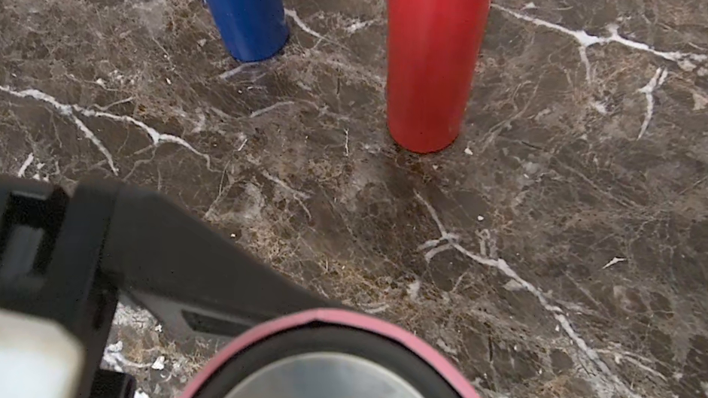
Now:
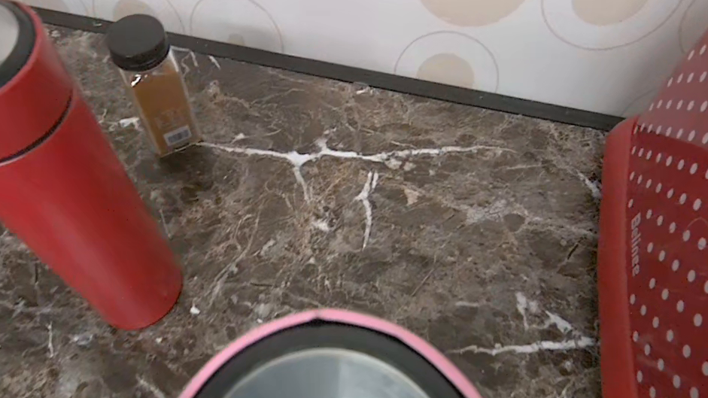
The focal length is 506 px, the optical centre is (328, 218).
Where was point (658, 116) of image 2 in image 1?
out of view
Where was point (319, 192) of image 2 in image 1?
[602, 75]
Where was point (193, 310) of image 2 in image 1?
[467, 151]
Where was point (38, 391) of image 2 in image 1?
[335, 179]
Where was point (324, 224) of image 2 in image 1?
[602, 107]
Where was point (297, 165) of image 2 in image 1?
[584, 45]
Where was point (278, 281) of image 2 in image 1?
[548, 147]
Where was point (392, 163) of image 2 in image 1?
[685, 65]
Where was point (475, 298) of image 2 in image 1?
out of view
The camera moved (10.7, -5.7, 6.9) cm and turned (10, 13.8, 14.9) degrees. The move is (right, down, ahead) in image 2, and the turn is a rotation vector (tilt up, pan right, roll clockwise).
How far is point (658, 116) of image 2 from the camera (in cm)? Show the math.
In image 1: out of view, so can't triangulate
Estimated depth: about 36.3 cm
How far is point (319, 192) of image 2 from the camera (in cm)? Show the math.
In image 1: (602, 75)
Lens distortion: small, but non-square pixels can throw off triangulation
Estimated depth: about 43.0 cm
